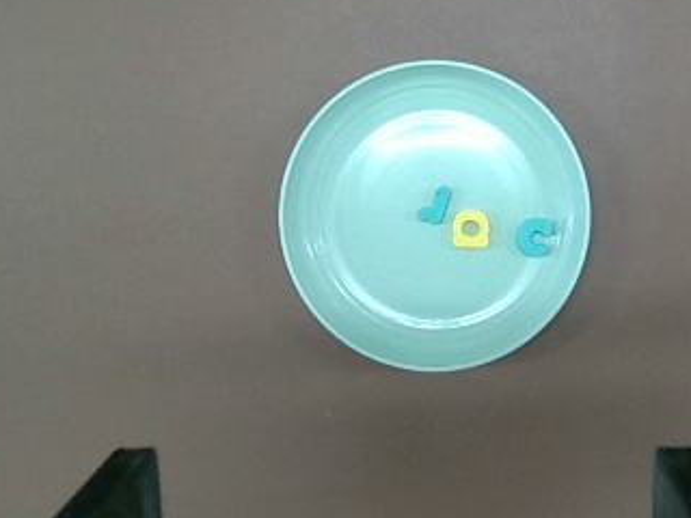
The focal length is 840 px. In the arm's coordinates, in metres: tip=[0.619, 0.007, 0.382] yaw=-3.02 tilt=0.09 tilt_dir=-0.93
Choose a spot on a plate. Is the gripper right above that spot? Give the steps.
Plate: at (435, 203)
Where the gripper would land: (474, 238)
Error right in the image ≈ -0.025 m
Error up in the image ≈ 0.023 m
Image right, in the arm's axes = (cos(yaw), sin(yaw)) = (cos(-3.02), sin(-3.02)) = (-0.993, -0.121)
Image up, in the arm's axes = (-sin(yaw), cos(yaw)) = (0.121, -0.993)
Move = error right * image right + error up * image up = -0.025 * (-0.993, -0.121) + 0.023 * (0.121, -0.993) = (0.028, -0.020) m
New position = tip + move = (0.619, 0.007) + (0.028, -0.020) = (0.647, -0.013) m
Distance to move = sqrt(0.028^2 + (-0.020)^2) = 0.034 m
Lined up (within 0.02 m)? 0.034 >= 0.02, so no
